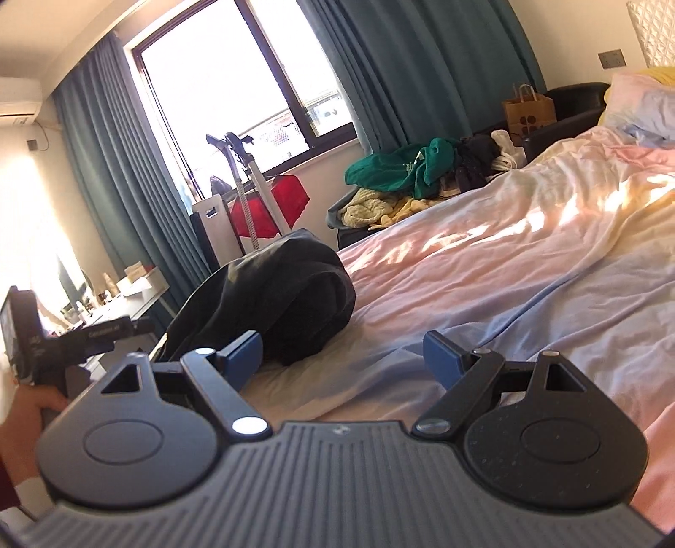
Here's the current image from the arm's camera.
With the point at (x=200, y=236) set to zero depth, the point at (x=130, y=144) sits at 50 centimetres.
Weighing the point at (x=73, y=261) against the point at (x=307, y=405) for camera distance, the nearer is the point at (x=307, y=405).
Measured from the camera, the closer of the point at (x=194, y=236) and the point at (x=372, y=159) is the point at (x=372, y=159).
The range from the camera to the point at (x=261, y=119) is 180 centimetres.
